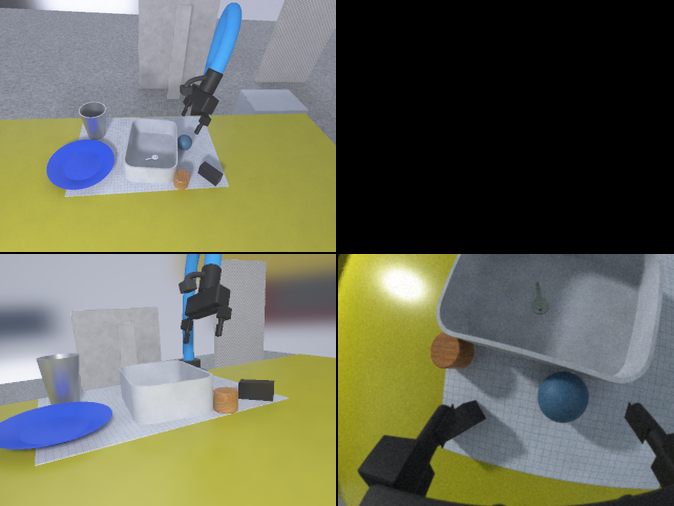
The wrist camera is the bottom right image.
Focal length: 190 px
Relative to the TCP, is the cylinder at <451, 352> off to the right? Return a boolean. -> False
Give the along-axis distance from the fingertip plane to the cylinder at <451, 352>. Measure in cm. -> About 11.9cm
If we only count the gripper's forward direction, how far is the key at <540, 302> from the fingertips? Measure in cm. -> About 15.7cm
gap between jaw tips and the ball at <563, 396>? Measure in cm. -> About 7.1cm
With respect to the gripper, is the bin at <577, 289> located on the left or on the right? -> Right
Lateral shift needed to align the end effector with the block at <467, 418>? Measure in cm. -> Left 8.2cm
